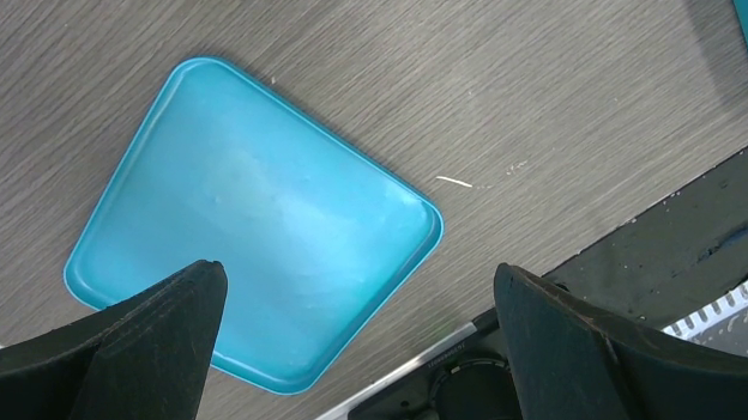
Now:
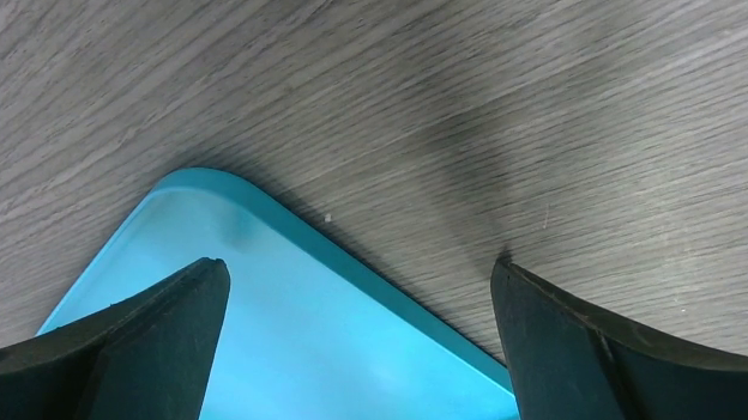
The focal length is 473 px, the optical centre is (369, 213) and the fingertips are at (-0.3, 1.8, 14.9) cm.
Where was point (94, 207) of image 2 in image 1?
[132, 109]
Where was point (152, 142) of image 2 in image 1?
[172, 49]
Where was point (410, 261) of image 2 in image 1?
[324, 101]
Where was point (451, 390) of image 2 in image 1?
[381, 213]
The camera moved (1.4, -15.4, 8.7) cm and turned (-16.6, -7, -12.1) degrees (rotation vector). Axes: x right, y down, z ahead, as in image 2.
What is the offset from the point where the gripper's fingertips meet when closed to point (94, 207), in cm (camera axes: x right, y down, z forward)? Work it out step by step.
Match in image 1: (132, 109)
Lens distortion: small
Corrected for the turn = (132, 109) rotated by (16.6, 7, 12.1) degrees = (219, -86)
Disparity in y = -86 − 207 = -293 px
Pixels from centre = -86 − 213 = -299 px
Depth = (focal length × move down − pixels from centre × move ahead) / disparity = (473 × (-15.4) − (-299) × 8.7) / (-293) = (-7284.2 − (-2601.3)) / (-293) = -4682.9 / (-293) = 16.0 cm
Right of the camera = (x − centre x) × depth / focal length = (94 − 369) × 16.0 / 473 = -9.3 cm
Down from the camera = (y − centre y) × depth / focal length = (207 − 213) × 16.0 / 473 = -0.2 cm
From the fingertips = (right, down, depth) − fingertips = (-9.3, -0.2, 16.0) − (-0.3, 1.8, 14.9) = (-9.0, -2.0, 1.1) cm
Would the fingertips close on that exact spot? no
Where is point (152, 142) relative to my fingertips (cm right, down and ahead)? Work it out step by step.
Match in image 1: (172, 49)
Lens distortion: small
Corrected for the turn = (172, 49) rotated by (16.6, 7, 12.1) degrees = (268, -154)
Disparity in y = -154 − 142 = -296 px
Pixels from centre = -154 − 213 = -367 px
Depth = (focal length × move down − pixels from centre × move ahead) / disparity = (473 × (-15.4) − (-367) × 8.7) / (-296) = (-7284.2 − (-3192.9)) / (-296) = -4091.3 / (-296) = 13.8 cm
Right of the camera = (x − centre x) × depth / focal length = (152 − 369) × 13.8 / 473 = -6.3 cm
Down from the camera = (y − centre y) × depth / focal length = (142 − 213) × 13.8 / 473 = -2.1 cm
From the fingertips = (right, down, depth) − fingertips = (-6.3, -2.1, 13.8) − (-0.3, 1.8, 14.9) = (-6.0, -3.9, -1.1) cm
Would the fingertips close on that exact spot? no
